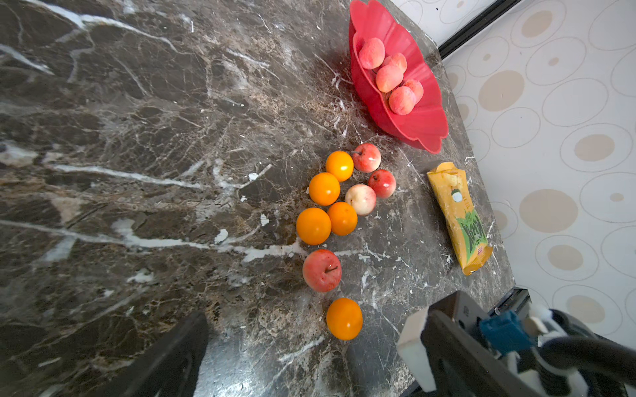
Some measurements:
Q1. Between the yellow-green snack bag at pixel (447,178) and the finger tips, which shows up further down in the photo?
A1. The finger tips.

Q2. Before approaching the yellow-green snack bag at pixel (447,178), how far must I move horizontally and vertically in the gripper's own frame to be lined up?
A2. Right by 25.5 cm, then down by 7.4 cm.

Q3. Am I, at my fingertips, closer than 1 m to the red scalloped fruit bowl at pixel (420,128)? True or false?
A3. True.

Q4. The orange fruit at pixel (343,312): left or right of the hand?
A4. Right.

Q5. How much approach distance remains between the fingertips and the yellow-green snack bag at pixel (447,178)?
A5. 33.6 cm.

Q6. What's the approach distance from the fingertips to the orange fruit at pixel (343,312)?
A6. 7.2 cm.

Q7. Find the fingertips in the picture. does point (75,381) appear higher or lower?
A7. Lower.

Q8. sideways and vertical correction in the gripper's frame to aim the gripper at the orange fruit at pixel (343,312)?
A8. Right by 2.5 cm, then down by 8.6 cm.

